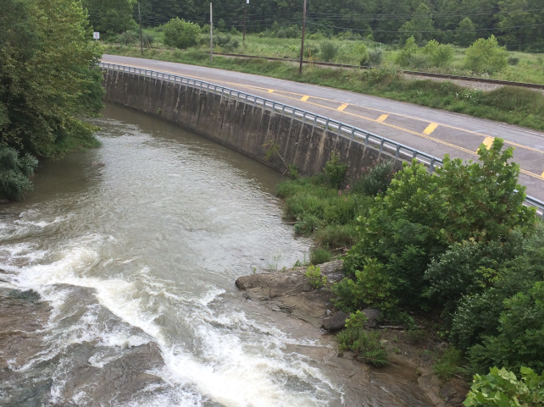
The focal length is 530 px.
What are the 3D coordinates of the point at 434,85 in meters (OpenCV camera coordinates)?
(10.11, -7.40, 34.70)

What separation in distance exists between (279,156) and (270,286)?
1481 cm

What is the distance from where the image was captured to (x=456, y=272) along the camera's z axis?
12.2 m

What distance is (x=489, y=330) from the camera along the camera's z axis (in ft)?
36.3

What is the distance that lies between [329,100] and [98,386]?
92.1ft

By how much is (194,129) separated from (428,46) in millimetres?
21716

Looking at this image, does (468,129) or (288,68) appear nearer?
(468,129)

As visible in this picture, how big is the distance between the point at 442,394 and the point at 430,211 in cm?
469

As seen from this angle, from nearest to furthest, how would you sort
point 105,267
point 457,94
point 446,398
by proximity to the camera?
point 446,398
point 105,267
point 457,94

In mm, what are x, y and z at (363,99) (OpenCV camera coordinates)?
(5943, -6770, 35713)

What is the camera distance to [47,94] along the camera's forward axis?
2302cm

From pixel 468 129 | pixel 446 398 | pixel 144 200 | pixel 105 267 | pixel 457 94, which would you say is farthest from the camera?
pixel 457 94

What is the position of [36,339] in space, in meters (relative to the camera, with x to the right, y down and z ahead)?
(-5.52, 3.19, 11.99)

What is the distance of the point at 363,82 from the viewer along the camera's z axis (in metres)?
39.5

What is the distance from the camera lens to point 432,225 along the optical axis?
1363 cm

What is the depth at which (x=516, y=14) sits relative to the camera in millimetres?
74083

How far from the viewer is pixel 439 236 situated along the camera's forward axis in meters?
13.1

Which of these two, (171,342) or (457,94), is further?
(457,94)

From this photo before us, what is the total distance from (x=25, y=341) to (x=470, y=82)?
3119 cm

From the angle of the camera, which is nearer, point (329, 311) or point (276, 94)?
point (329, 311)

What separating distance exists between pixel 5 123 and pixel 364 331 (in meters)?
17.9

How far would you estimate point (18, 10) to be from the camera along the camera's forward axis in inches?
816

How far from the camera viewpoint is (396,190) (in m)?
14.7
